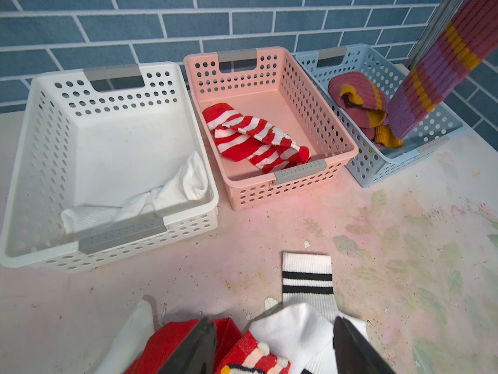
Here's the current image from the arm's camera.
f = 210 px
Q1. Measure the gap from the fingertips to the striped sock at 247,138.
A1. Close to 32.6 cm.

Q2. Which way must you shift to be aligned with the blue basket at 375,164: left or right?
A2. Going by the photo, right.

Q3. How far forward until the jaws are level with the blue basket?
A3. I'd say 26.5 cm.

